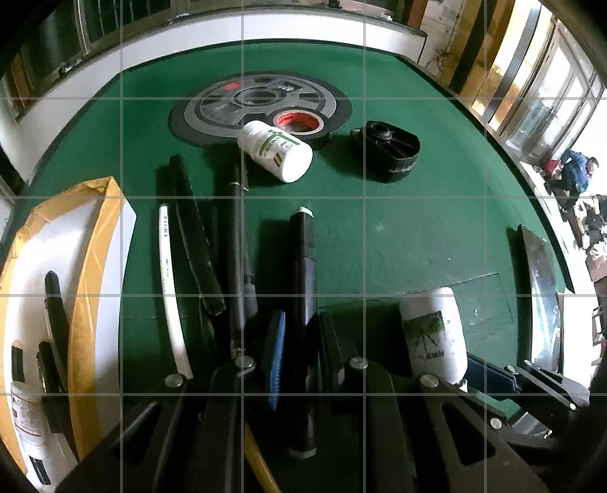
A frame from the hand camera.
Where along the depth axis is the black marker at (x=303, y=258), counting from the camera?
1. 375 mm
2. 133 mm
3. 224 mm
2
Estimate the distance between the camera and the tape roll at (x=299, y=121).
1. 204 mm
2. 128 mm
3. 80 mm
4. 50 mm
1
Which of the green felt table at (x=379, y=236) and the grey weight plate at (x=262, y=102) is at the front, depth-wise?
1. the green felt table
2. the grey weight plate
1
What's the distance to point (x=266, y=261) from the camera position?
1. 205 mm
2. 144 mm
2
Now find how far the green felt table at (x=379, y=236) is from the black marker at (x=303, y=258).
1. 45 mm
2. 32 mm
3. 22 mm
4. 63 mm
4
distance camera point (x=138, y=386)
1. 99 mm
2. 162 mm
1
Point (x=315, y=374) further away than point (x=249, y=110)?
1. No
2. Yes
1
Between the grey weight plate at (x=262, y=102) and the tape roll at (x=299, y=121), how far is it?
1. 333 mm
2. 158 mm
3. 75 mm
3
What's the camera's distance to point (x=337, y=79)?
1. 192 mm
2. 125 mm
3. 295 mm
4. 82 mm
3
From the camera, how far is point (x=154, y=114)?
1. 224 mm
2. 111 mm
1
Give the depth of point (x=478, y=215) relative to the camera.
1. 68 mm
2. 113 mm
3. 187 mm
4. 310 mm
3
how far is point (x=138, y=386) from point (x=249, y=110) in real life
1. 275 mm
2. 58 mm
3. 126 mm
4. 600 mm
1
